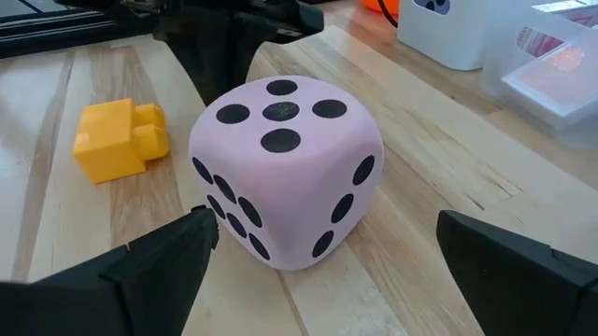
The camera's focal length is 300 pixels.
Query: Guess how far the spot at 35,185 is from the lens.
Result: 22.9 centimeters or so.
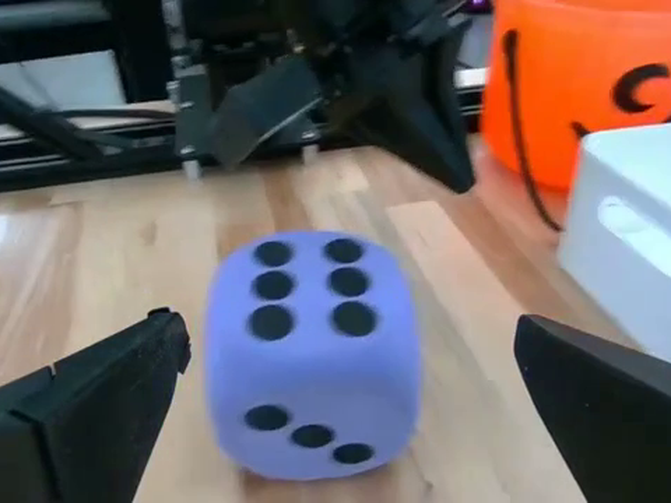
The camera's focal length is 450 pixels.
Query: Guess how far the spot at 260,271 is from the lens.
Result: 17.6 centimeters or so.
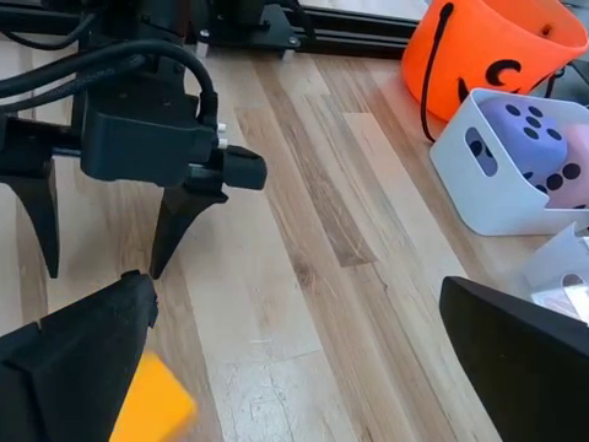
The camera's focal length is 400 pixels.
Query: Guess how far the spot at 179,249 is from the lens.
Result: 29.5 centimeters or so.
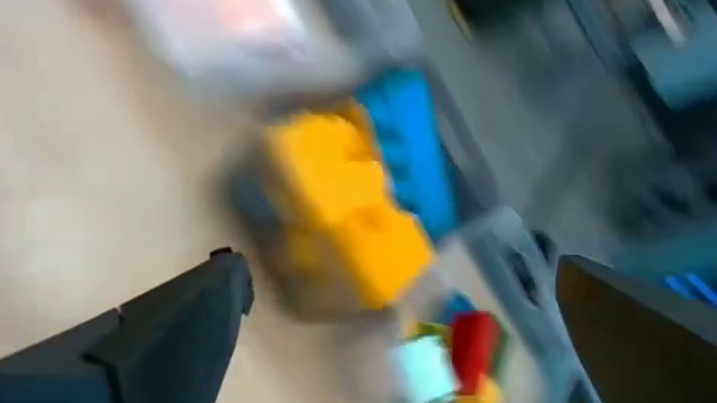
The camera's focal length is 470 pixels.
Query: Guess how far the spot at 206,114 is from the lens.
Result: 30.6 centimeters or so.
